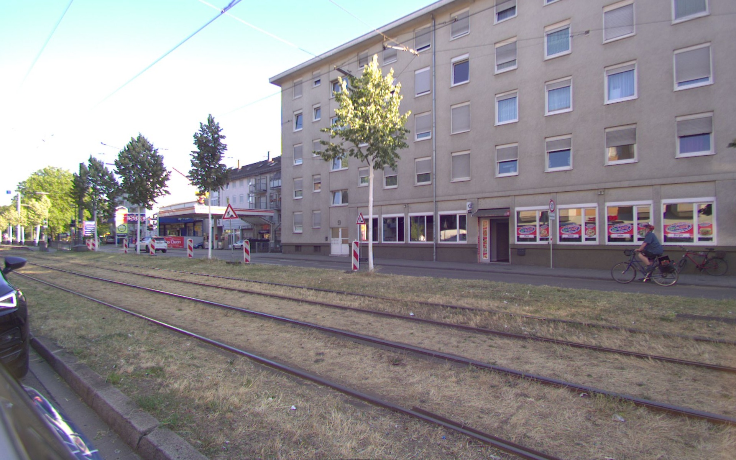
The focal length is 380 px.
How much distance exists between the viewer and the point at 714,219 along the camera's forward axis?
17.9 m

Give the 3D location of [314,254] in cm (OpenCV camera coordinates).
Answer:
(-369, 194, 2963)

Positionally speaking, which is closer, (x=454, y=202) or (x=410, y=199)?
(x=454, y=202)

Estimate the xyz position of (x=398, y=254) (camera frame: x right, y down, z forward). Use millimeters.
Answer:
(2322, 1610, 24477)

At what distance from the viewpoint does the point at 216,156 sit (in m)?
19.1

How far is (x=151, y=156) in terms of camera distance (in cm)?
2662

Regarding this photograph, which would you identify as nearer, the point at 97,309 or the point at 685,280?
the point at 97,309

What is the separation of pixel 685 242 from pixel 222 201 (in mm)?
66758

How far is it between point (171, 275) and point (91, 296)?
18.9ft

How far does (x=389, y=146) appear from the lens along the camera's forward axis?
12333 millimetres

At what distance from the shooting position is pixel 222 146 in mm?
19881

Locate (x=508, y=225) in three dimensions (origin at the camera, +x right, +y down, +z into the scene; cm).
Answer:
(927, -18, 2431)

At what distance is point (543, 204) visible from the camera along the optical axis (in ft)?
62.0

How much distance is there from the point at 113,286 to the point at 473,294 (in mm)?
10300

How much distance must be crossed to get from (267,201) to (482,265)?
4488 centimetres

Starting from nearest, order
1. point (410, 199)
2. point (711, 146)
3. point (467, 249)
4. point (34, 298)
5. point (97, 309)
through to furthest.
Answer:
point (97, 309) → point (34, 298) → point (711, 146) → point (467, 249) → point (410, 199)

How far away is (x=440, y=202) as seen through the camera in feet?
74.2

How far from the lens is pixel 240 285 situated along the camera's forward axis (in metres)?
11.6

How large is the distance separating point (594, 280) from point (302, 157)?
22449 mm

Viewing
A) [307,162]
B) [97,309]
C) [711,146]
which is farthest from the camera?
[307,162]

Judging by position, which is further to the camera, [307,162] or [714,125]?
[307,162]

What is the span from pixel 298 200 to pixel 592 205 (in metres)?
20.7

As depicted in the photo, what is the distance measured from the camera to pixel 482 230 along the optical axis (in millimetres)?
21082
